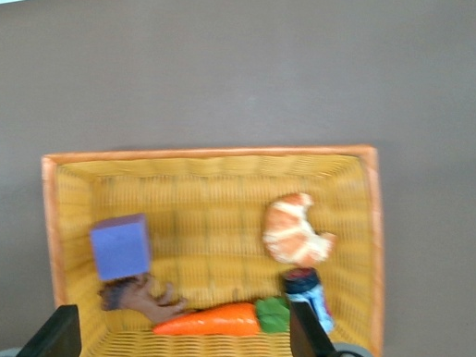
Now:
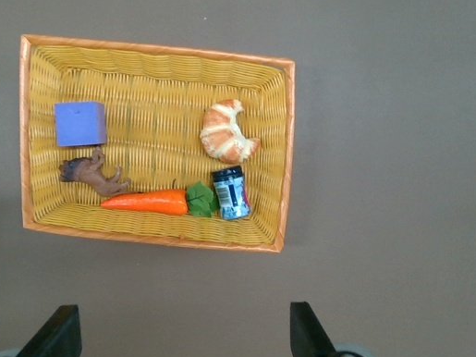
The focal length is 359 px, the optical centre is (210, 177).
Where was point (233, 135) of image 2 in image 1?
[305, 238]
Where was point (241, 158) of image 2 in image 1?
[318, 262]
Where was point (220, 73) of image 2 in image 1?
[282, 166]
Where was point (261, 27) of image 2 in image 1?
[319, 101]
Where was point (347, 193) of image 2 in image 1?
[437, 280]
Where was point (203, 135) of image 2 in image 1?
[270, 241]
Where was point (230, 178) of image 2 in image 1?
[307, 289]
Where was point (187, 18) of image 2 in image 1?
[232, 101]
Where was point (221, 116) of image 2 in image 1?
[289, 217]
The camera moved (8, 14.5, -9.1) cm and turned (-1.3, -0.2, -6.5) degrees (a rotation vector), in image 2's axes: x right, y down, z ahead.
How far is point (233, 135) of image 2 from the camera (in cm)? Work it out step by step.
In image 1: (305, 238)
Lens distortion: small
With the camera's turn undone = (305, 238) rotated by (1.3, 0.2, 6.5) degrees = (299, 240)
Parallax in y = 240 - 135 = 105 px
Pixels from centre = 240 - 177 = 63 px
Depth = (focal length * move down - pixels from centre * move ahead) / parallax = (359 * 14.5 - 63 * (-9.1)) / 105 = (5205.5 - (-573.3)) / 105 = 5778.8 / 105 = 55.0 cm
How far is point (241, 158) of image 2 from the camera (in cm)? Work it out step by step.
In image 1: (318, 262)
Lens distortion: small
With the camera's turn undone = (318, 262) rotated by (1.3, 0.2, 6.5) degrees = (309, 265)
Parallax in y = 265 - 158 = 107 px
Pixels from centre = 265 - 177 = 88 px
Depth = (focal length * move down - pixels from centre * move ahead) / parallax = (359 * 14.5 - 88 * (-9.1)) / 107 = (5205.5 - (-800.8)) / 107 = 6006.3 / 107 = 56.1 cm
